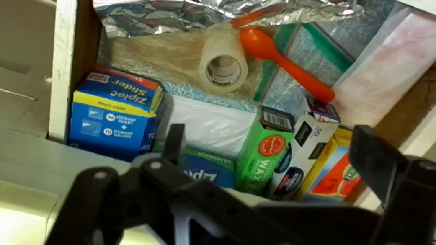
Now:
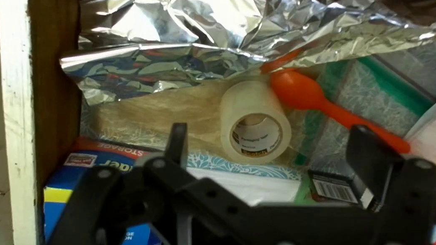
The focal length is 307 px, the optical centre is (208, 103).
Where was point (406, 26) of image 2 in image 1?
[328, 3]
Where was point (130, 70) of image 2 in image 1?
[140, 14]
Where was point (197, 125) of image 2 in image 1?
[184, 62]
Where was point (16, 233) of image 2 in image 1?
[51, 121]
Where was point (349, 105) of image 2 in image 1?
[295, 59]
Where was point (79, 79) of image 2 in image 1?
[103, 17]
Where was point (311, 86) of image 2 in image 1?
[268, 41]
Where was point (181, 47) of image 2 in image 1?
[177, 1]
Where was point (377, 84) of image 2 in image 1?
[315, 45]
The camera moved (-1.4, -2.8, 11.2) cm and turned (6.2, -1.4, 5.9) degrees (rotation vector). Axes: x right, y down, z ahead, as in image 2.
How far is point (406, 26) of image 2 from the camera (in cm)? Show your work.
Same point in image 1: (328, 3)
Lens distortion: small
Without the rotation = (328, 3) rotated by (-6.2, 1.4, -5.9) degrees = (324, 26)
Parallax in x = 324 - 406 = -82 px
Pixels from centre = 324 - 208 = 116 px
Depth = (focal length * move right - pixels from centre * move ahead) / parallax = (307 * (-1.4) - 116 * 11.2) / (-82) = (-429.8 - 1299.2) / (-82) = -1729 / (-82) = 21.1 cm
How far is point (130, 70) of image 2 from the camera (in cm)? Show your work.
Same point in image 1: (140, 14)
Lens distortion: small
Without the rotation = (140, 14) rotated by (-6.2, 1.4, -5.9) degrees = (142, 56)
Parallax in y = 56 - 70 = -14 px
Pixels from centre = 56 - 103 = -47 px
Depth = (focal length * move down - pixels from centre * move ahead) / parallax = (307 * (-2.8) - (-47) * 11.2) / (-14) = (-859.6 - (-526.4)) / (-14) = -333.2 / (-14) = 23.8 cm
